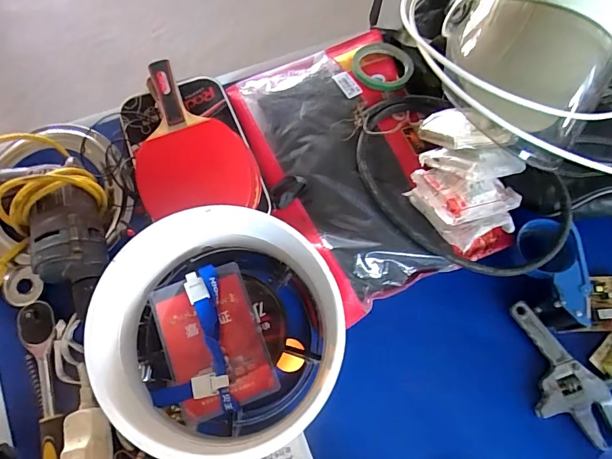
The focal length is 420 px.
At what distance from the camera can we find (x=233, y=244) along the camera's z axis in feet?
1.537

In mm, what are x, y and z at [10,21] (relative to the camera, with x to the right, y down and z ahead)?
(-1200, -844, 1717)

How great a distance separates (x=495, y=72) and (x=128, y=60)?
5.053 ft

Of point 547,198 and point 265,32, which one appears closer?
point 547,198

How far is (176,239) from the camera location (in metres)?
0.411

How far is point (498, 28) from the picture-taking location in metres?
0.544

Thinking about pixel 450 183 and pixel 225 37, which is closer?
pixel 450 183

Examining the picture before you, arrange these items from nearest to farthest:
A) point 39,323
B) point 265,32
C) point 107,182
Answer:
point 39,323 → point 107,182 → point 265,32

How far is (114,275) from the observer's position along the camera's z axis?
359 mm

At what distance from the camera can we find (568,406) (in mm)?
543

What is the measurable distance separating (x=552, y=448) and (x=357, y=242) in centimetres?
35.7

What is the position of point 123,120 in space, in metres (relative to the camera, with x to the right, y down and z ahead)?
(-0.272, -0.163, 0.633)

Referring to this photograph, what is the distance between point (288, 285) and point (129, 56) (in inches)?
59.39

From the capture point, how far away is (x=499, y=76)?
0.548 metres

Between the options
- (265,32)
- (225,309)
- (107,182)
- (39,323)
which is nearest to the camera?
(225,309)

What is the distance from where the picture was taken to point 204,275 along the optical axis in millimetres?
431

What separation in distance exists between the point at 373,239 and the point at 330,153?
14.5cm

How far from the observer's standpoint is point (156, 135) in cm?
57.5

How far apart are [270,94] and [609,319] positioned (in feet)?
1.905

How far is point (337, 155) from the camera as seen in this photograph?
614mm

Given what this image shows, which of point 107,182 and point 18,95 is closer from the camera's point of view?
point 107,182

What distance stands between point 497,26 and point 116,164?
1.777ft

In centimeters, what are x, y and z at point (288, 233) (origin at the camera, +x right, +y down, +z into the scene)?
(-1.5, 0.3, 37.5)
